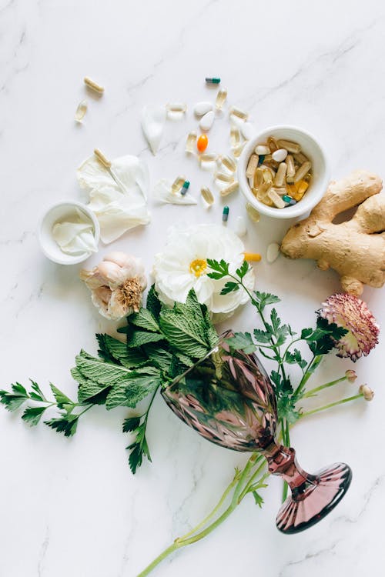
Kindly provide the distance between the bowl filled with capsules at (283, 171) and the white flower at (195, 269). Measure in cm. 12.0 cm
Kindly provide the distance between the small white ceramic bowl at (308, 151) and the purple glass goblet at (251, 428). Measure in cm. 25.4 cm
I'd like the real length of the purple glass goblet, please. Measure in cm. 16.4 cm
